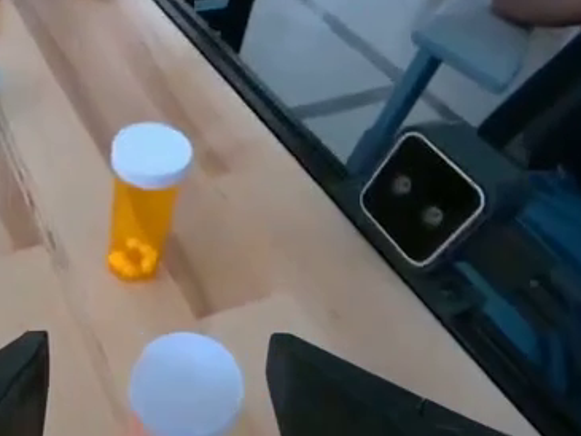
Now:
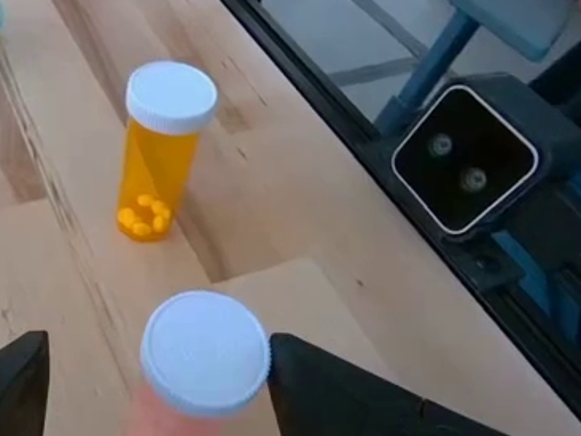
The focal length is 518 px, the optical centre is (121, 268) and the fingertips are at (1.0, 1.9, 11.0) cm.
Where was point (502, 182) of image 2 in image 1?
[456, 217]
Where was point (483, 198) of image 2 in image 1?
[441, 232]
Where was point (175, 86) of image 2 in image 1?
[155, 146]
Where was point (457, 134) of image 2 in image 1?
[415, 175]
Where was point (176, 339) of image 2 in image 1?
[163, 370]
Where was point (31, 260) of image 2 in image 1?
[28, 302]
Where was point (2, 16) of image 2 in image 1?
out of view
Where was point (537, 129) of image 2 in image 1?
[481, 172]
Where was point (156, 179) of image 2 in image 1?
[142, 225]
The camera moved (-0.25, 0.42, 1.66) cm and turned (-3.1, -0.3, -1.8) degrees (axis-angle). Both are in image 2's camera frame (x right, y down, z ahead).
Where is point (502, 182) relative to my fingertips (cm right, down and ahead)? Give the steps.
Match in image 1: (456, 217)
Lens distortion: small
Corrected for the turn = (456, 217) rotated by (3.1, 0.3, 1.8) degrees = (464, 199)
Parallax in x = 464 − 502 = -38 px
Pixels from centre = 464 − 121 = 343 px
Depth = (focal length × move right − pixels from centre × move ahead) / parallax = (518 × (-0.25) − 343 × 1.66) / (-38) = (-129.5 − 569.38) / (-38) = -698.88 / (-38) = 18.4 cm
Right of the camera ≈ 13.7 cm
Down from the camera ≈ -3.1 cm
From the fingertips = (right, down, depth) − fingertips = (13.7, -3.1, 18.4) − (1.0, 1.9, 11.0) = (12.7, -5.0, 7.4) cm
Between the fingers? no
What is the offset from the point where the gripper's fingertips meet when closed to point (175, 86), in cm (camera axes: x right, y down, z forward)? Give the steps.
Match in image 1: (155, 146)
Lens distortion: small
Corrected for the turn = (155, 146) rotated by (3.1, 0.3, 1.8) degrees = (163, 117)
Parallax in y = 117 − 86 = 31 px
Pixels from centre = 117 − 268 = -151 px
Depth = (focal length × move down − pixels from centre × move ahead) / parallax = (518 × 0.42 − (-151) × 1.66) / 31 = (217.56 − (-250.66)) / 31 = 468.22 / 31 = 15.1 cm
Right of the camera = (x − centre x) × depth / focal length = (175 − 121) × 15.1 / 518 = 1.6 cm
Down from the camera = (y − centre y) × depth / focal length = (86 − 268) × 15.1 / 518 = -5.3 cm
From the fingertips = (right, down, depth) − fingertips = (1.6, -5.3, 15.1) − (1.0, 1.9, 11.0) = (0.6, -7.2, 4.1) cm
Between the fingers? no
